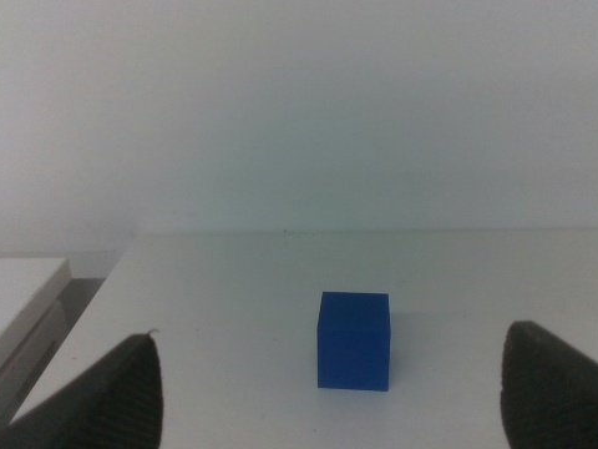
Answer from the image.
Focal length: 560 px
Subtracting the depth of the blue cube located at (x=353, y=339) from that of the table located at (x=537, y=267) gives 0.176 metres.
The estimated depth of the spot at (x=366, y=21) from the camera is 0.554 metres.
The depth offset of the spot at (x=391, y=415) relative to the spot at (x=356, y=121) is -0.213 metres.
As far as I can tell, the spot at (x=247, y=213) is 0.641 metres from the camera.
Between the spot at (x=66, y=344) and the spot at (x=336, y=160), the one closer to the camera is the spot at (x=66, y=344).
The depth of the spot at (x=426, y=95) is 0.581 metres.
